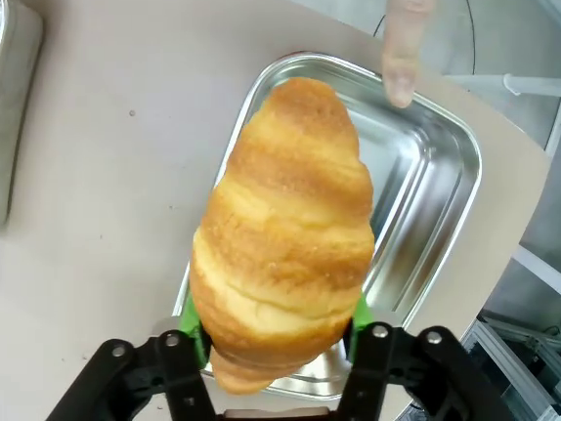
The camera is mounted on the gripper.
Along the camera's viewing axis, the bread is 9.5 cm out.
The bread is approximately 5.3 cm in width.
